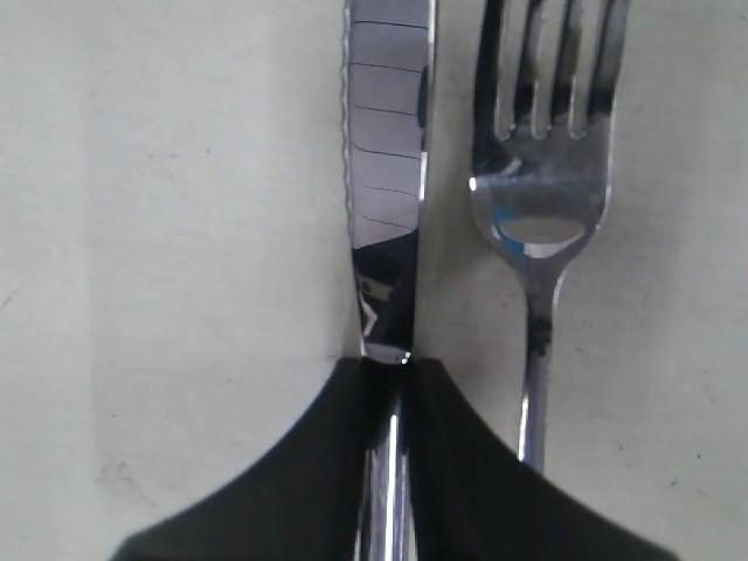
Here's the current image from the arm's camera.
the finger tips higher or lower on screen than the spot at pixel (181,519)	higher
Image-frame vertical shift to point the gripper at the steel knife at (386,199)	up
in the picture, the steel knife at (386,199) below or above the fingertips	above
